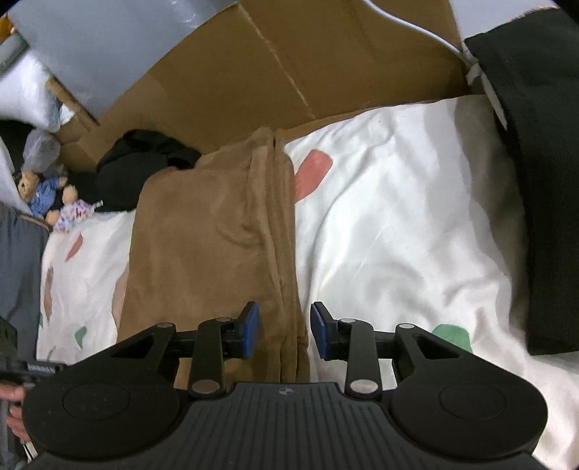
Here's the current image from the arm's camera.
What is the distance between point x=223, y=99 and point x=308, y=195, measured point to point?
(a) 24.6 centimeters
(b) 35.9 centimeters
Answer: (a)
I'd like the distance from the camera to point x=466, y=267.
(a) 15.6 centimeters
(b) 10.4 centimeters
Answer: (a)
Which one is less deep in the scene, point x=105, y=62 or point x=435, y=106?
(a) point x=105, y=62
(b) point x=435, y=106
Answer: (b)
So is point x=308, y=195 further from the camera than 10 centimeters, would you say?
(a) Yes
(b) No
Answer: (a)
How far away does point x=223, y=99 sit from the point where this was shot?
(a) 37.7 centimeters
(b) 10.6 centimeters
(c) 20.0 centimeters
(d) 5.6 centimeters
Answer: (a)
Judging from the image, how far is point x=330, y=52 from point x=105, y=62?
(a) 22.5 centimeters
(b) 10.4 centimeters
(c) 4.8 centimeters
(d) 48.8 centimeters
Answer: (d)
Is the camera closer to point x=330, y=52 than to point x=307, y=353?
(a) Yes
(b) No
Answer: (b)
